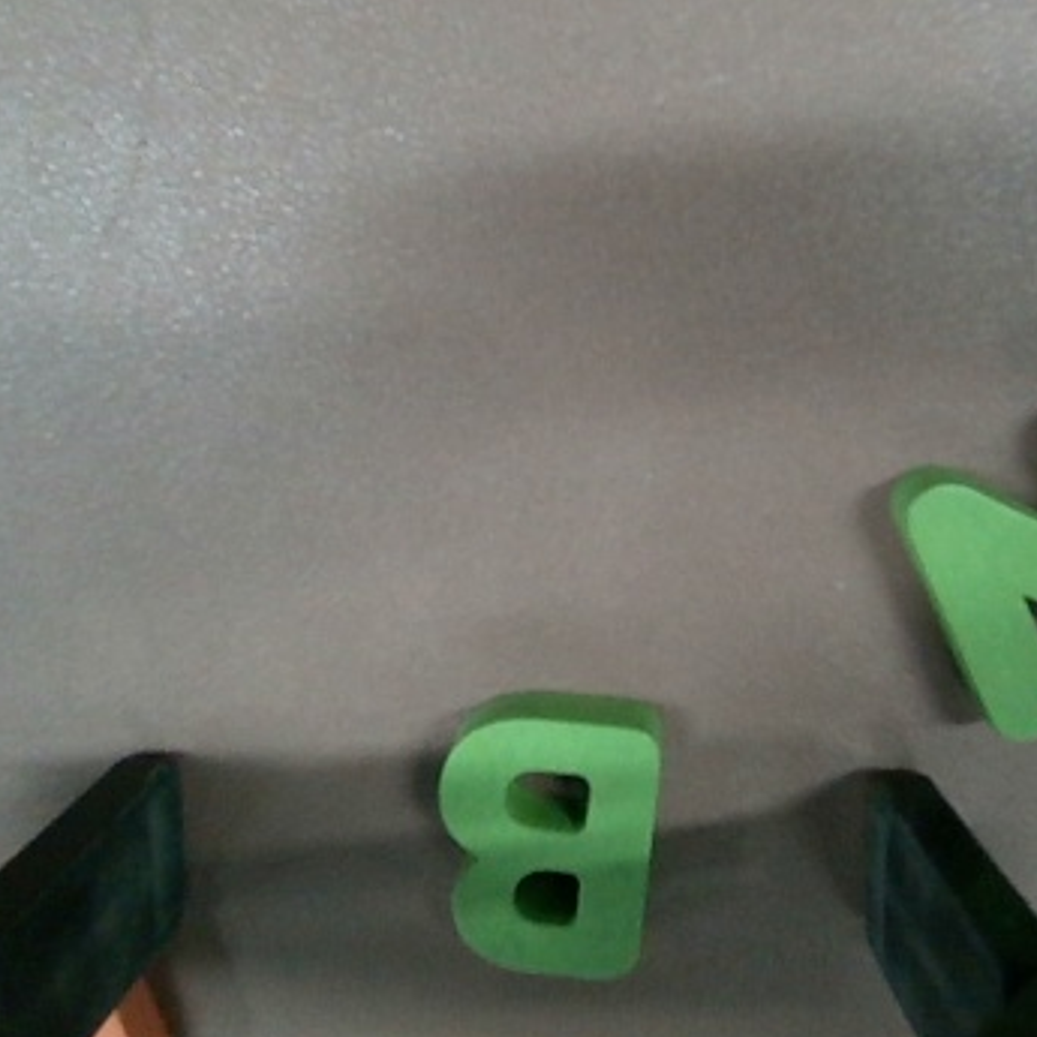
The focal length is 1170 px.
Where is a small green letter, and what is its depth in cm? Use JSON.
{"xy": [548, 786], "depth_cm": 13.8}
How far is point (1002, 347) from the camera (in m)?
0.133
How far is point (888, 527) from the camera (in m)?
0.136
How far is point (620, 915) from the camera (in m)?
0.134
